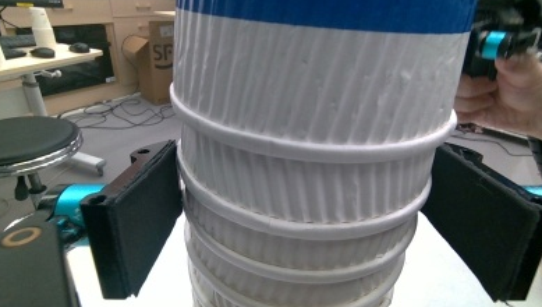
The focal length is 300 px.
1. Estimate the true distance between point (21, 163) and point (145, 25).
2138mm.
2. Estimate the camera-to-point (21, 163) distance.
814mm.
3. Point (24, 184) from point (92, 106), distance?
1826mm.
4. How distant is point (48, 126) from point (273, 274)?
1163mm.
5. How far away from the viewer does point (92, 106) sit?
2449mm.
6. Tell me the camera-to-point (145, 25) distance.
2588mm.
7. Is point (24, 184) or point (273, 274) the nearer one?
Point (273, 274).
